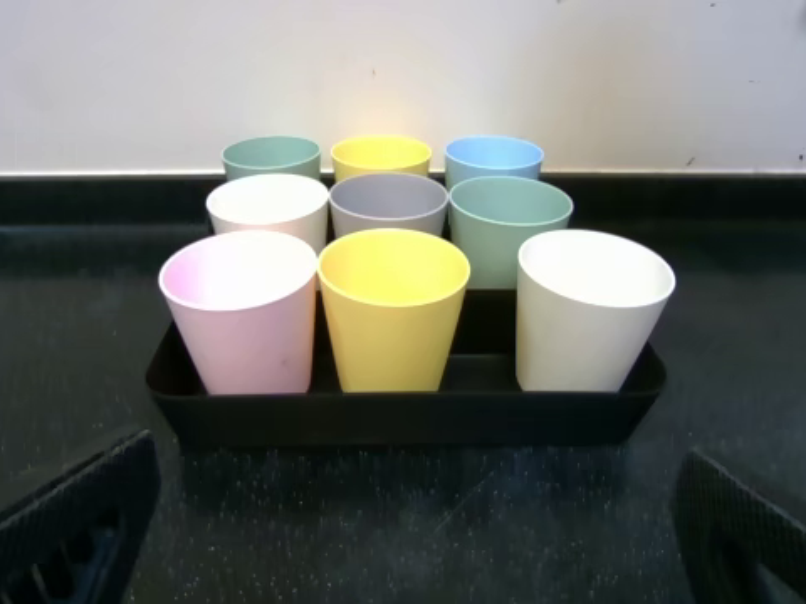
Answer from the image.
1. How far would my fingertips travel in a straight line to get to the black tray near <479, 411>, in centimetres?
The distance from the fingertips to the black tray near <479, 411> is 17.7 centimetres.
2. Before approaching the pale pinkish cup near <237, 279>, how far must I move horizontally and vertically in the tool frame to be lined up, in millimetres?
To line the gripper up with the pale pinkish cup near <237, 279> in its own frame, it should move 94 millimetres to the left and 45 millimetres down.
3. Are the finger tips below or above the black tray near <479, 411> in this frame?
The finger tips appear below the black tray near <479, 411> in the frame.
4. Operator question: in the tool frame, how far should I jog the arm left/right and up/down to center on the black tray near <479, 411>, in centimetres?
In the tool frame, pointing the fingers straight at the black tray near <479, 411> calls for a shift of 3.5 centimetres to the right and 9.2 centimetres down.
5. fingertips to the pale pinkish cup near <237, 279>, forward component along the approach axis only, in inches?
Depth-wise, along the approach, the pale pinkish cup near <237, 279> lies in front of the fingers by 7.6 inches.
